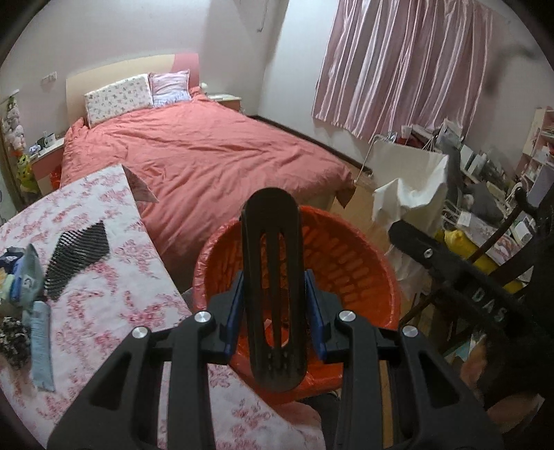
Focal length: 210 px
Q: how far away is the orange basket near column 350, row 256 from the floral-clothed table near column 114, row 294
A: The orange basket near column 350, row 256 lies at a distance from the floral-clothed table near column 114, row 294 of about 13.6 in.
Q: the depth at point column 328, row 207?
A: The camera sees point column 328, row 207 at a depth of 52.6 in.
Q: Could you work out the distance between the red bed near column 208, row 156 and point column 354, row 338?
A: The actual distance between the red bed near column 208, row 156 and point column 354, row 338 is close to 40.4 in.
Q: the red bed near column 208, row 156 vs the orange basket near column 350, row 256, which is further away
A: Of the red bed near column 208, row 156 and the orange basket near column 350, row 256, the more distant from the viewpoint is the red bed.
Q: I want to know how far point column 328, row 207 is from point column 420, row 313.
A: The 3D distance between point column 328, row 207 and point column 420, row 313 comes to 35.5 in.
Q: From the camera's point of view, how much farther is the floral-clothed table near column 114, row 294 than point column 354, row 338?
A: The distance from the camera to the floral-clothed table near column 114, row 294 exceeds that to point column 354, row 338 by 4.3 in.
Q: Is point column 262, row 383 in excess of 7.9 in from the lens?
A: nope
